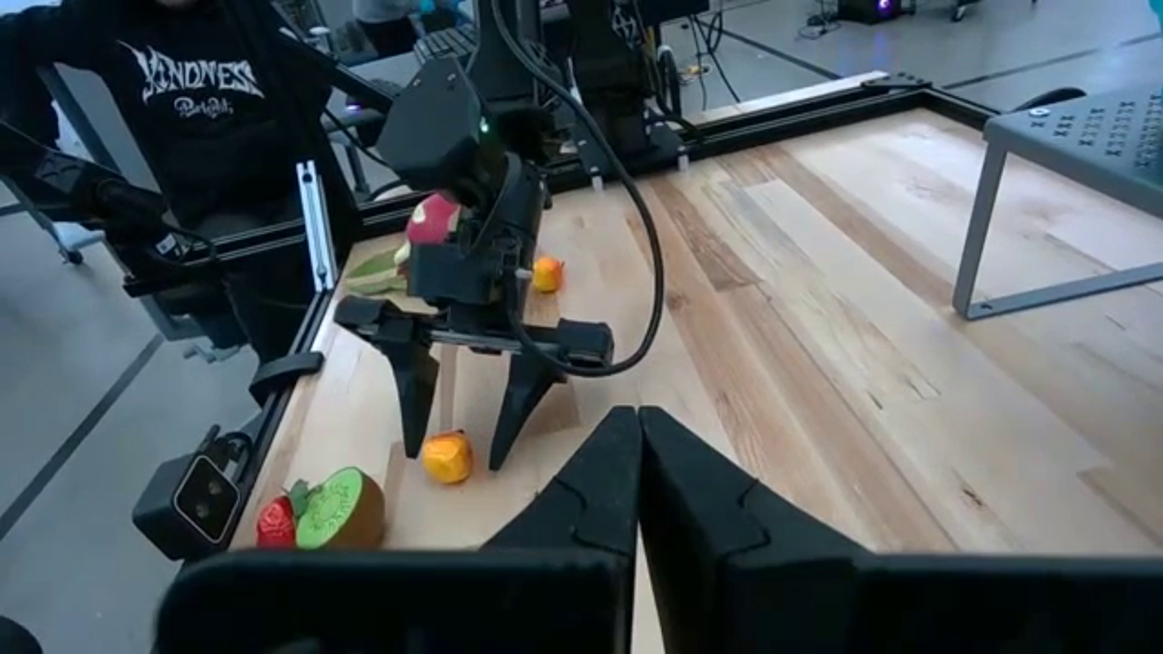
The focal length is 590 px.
Q: Planning a pinch grasp on the fruit located at x=446, y=453: how wide is it? Tell me briefly.
A: Probably around 3.0 centimetres.
Q: What's the camera depth reading for the fruit located at x=446, y=453? Tell me briefly.
A: Looks like 36.3 centimetres.
Q: Checking: how far is the kiwi located at x=340, y=520 from my camera right now? Answer in a sentence.
A: That's 32.3 centimetres.
